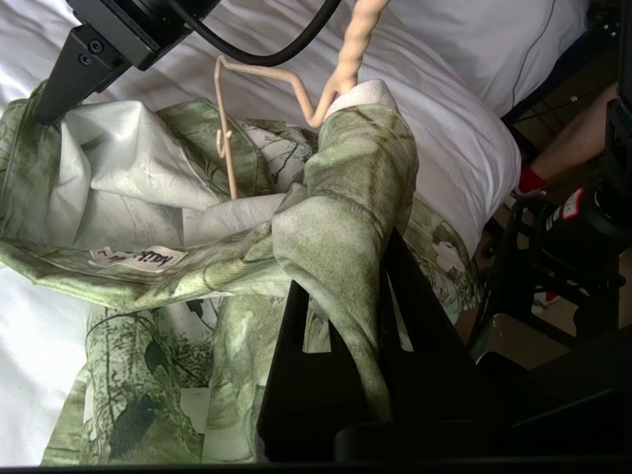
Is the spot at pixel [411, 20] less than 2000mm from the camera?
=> yes
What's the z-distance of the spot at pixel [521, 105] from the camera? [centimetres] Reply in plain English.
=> In this image, the depth of the spot at pixel [521, 105] is roughly 124.3cm.
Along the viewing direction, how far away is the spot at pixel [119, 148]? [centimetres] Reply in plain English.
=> From the lens, the spot at pixel [119, 148] is about 27.0cm away.
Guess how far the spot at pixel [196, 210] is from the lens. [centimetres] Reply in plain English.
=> From the viewpoint of this photo, the spot at pixel [196, 210] is 26.4cm away.
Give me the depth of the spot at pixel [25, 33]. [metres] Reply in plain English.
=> The depth of the spot at pixel [25, 33] is 0.357m.
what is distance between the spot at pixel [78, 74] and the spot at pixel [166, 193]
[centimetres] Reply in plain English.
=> A straight line from the spot at pixel [78, 74] to the spot at pixel [166, 193] would be 7.9cm long.
